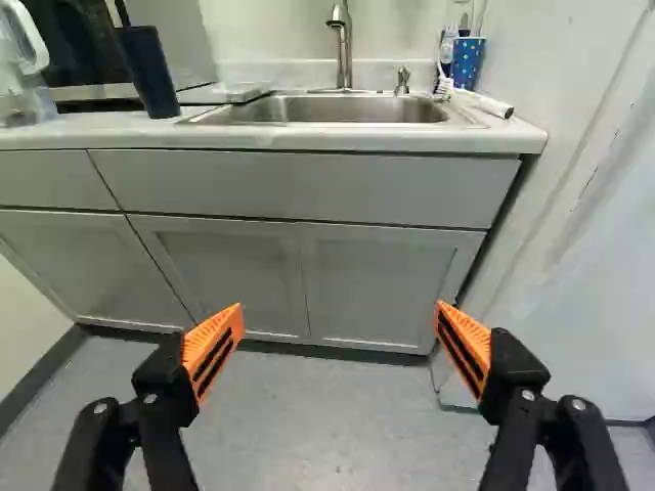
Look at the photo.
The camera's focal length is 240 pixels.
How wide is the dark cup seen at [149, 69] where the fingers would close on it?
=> About 7.6 centimetres across.
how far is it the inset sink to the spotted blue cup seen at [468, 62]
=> approx 36.4 centimetres
